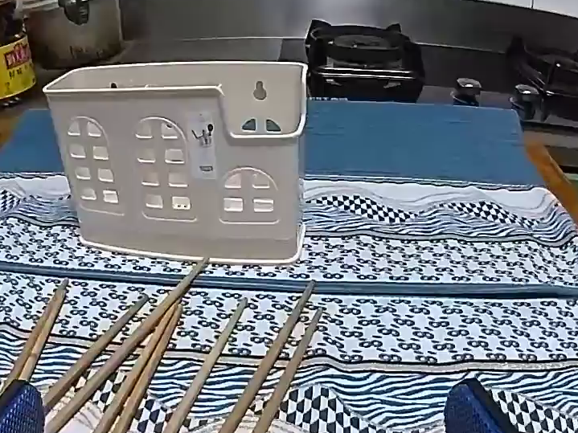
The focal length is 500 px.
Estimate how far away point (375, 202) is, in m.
0.453
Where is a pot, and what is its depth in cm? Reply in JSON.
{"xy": [73, 15], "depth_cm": 78.1}
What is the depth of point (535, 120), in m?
0.670
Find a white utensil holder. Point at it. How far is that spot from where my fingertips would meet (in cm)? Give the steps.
Where the fingertips would meet: at (243, 381), depth ≈ 12.9 cm
White utensil holder: at (181, 157), depth ≈ 34.7 cm
Forward = object depth − fingertip depth = 34.7 − 12.9 = 21.8 cm
Right of the fingertips ≈ -4.3 cm
Down from the fingertips ≈ -9.9 cm
Distance = √(forward² + right² + down²) = √(21.8² + (-4.3)² + (-9.9)²) = 24.3 cm
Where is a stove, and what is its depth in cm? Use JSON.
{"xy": [551, 88], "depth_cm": 75.2}
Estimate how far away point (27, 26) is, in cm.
89.6
